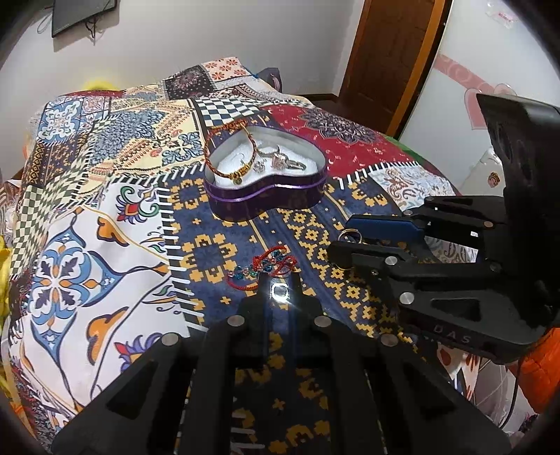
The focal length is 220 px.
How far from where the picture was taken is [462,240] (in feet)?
0.359

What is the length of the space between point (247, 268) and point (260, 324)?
0.228 ft

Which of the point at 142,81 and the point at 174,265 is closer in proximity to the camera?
the point at 174,265

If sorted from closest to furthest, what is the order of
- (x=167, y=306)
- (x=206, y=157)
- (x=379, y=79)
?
1. (x=167, y=306)
2. (x=206, y=157)
3. (x=379, y=79)

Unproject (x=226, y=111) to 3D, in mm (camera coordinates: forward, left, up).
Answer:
(282, 81, 171)

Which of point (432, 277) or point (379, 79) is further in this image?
point (379, 79)

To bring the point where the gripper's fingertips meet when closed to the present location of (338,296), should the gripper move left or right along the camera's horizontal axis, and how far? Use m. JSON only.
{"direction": "right", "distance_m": 0.038}

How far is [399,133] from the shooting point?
101.4 centimetres

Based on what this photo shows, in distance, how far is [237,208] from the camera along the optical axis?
0.157 metres

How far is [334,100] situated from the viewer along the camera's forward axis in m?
1.933

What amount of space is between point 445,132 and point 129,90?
4.422 feet

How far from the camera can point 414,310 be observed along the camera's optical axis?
0.075 meters

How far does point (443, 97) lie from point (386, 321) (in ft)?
3.808

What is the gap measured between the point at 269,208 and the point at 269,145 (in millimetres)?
68

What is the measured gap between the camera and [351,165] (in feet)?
0.696

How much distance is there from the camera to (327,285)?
13.8 centimetres

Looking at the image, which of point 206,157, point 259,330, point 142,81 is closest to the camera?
point 259,330

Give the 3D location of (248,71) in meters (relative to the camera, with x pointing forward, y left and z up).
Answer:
(0.592, 0.109, 0.527)

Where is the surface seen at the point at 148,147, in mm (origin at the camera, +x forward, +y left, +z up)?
(211, 159, 94)

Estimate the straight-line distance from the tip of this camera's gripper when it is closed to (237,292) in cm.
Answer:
2.9

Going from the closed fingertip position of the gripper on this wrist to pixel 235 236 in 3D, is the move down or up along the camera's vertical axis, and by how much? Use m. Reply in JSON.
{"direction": "up", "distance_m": 0.027}

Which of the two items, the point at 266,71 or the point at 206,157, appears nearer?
the point at 206,157

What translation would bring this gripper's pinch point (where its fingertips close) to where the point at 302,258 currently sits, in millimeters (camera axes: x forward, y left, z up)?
(20, -15, 12)

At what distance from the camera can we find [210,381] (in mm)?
48

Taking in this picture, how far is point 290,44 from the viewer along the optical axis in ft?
4.024

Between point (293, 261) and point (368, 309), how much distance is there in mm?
61
